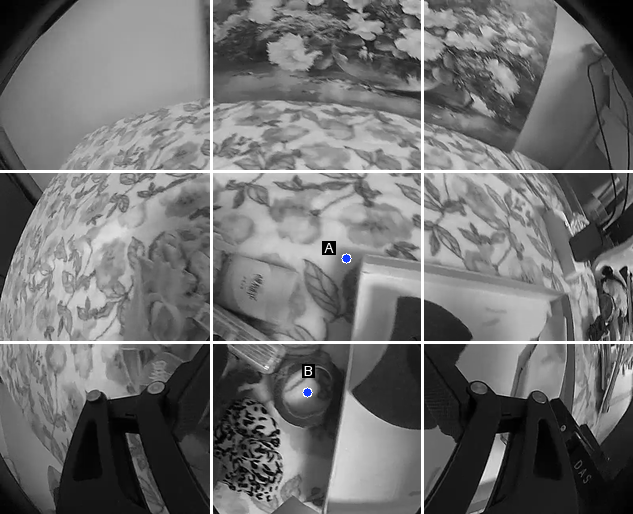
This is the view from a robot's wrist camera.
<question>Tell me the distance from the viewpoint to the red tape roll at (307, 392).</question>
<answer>Around 177 millimetres</answer>
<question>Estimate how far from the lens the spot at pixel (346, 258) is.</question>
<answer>Around 225 millimetres</answer>
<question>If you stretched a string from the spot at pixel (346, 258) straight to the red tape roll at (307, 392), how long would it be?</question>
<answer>Around 124 millimetres</answer>
